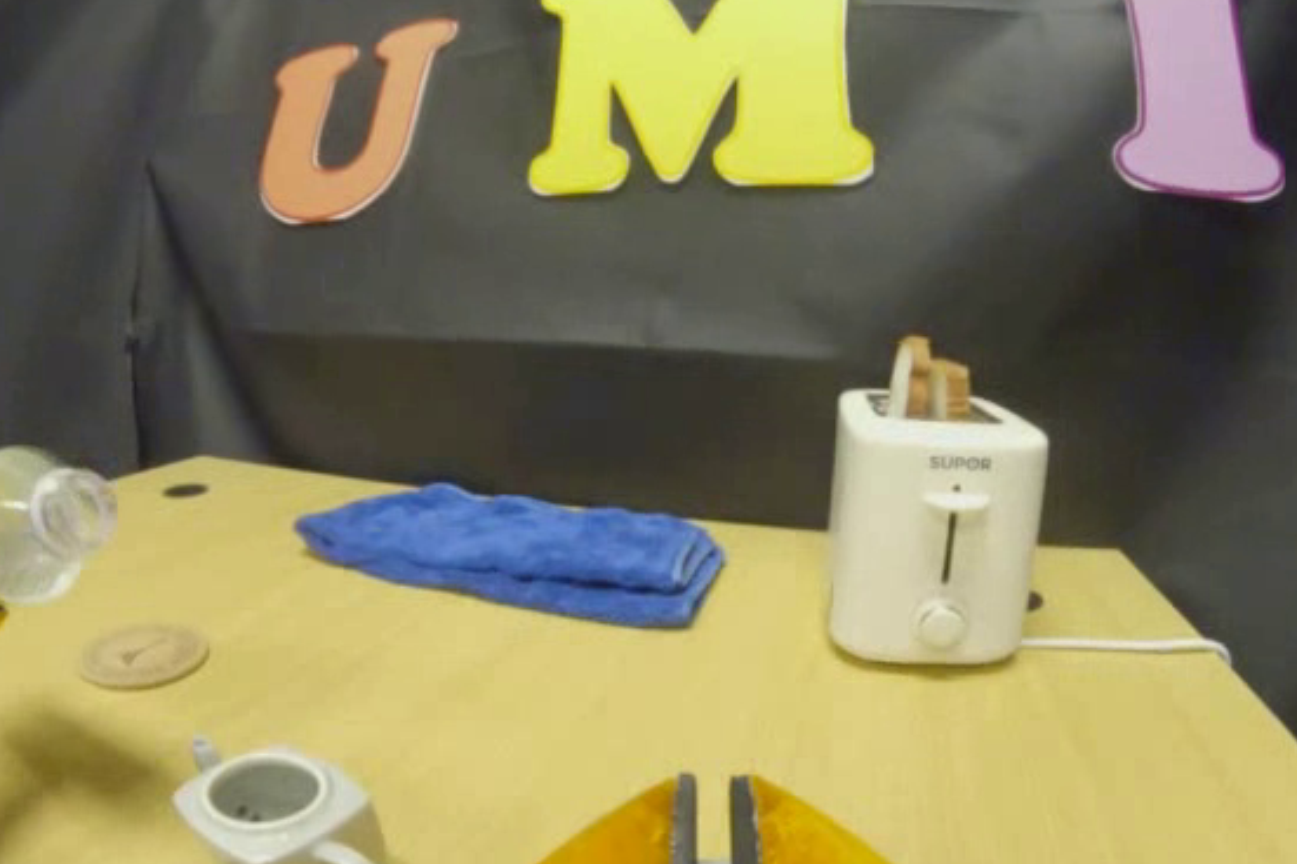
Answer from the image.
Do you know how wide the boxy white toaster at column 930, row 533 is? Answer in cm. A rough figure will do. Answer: 12
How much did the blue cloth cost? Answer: The photo can't tell its price
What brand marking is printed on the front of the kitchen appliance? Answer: The word SUPOR
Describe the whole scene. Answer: A light wooden table holds a white appliance with bread sticking out of its top, a folded blue cloth, a round wooden disc and a small white pot without a lid. A clear bottle or jar is partly visible at the left edge, and gripper jaws show at the bottom. Behind the table hangs a dark sheet with large colourful letters on it.
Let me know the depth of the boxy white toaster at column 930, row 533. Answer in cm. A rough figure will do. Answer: 41
